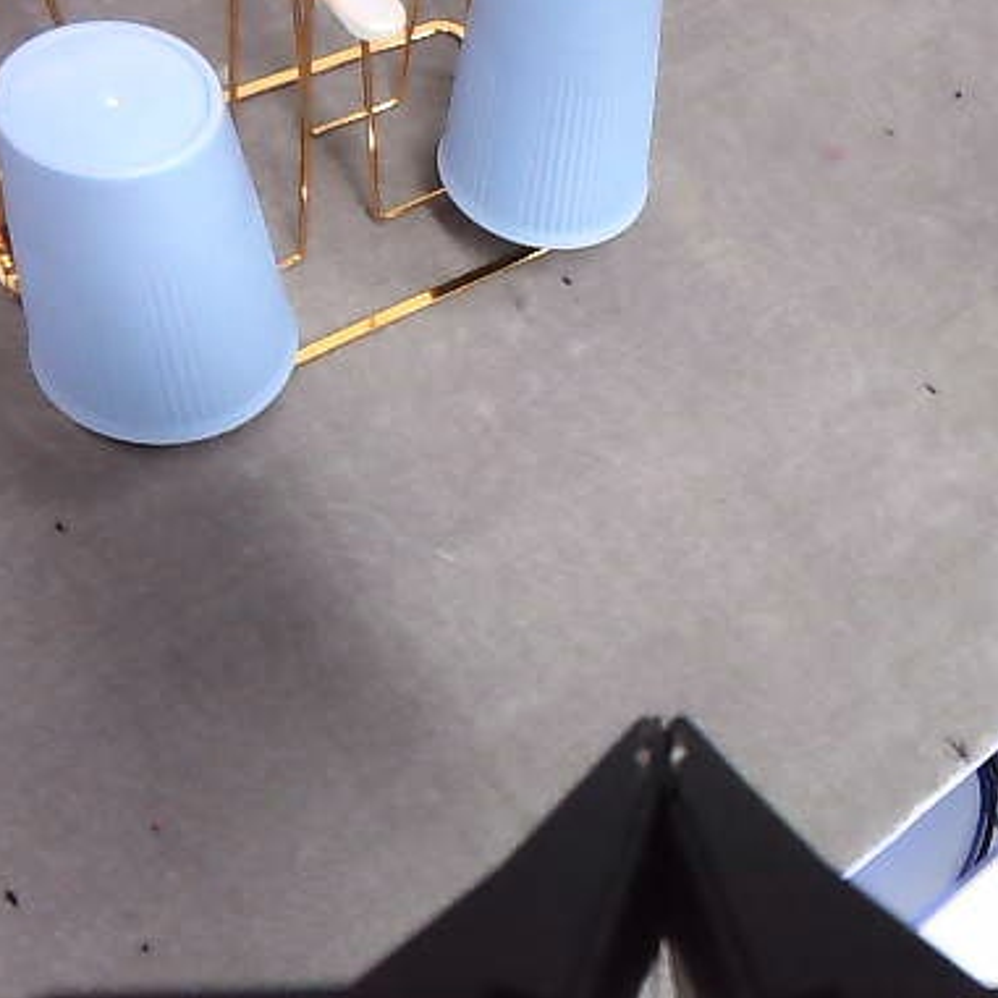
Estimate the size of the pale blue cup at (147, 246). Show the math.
Physical size ≈ 12.8 cm
Opposite edges: (112, 21), (178, 440)
Size in the image = √((178 − 112)² + (440 − 21)²) = 424 px
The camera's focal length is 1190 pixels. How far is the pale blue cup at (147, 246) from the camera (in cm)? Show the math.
Depth = focal length × physical size / size in the image = 1190 × 12.8 / 424 = 35.9 cm
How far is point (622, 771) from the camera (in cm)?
11.5
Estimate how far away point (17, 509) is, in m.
0.41
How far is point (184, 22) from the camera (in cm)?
52.7
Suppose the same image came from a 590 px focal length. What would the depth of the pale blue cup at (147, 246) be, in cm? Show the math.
Depth = focal length × physical size / size in the image = 590 × 12.8 / 424 = 17.8 cm
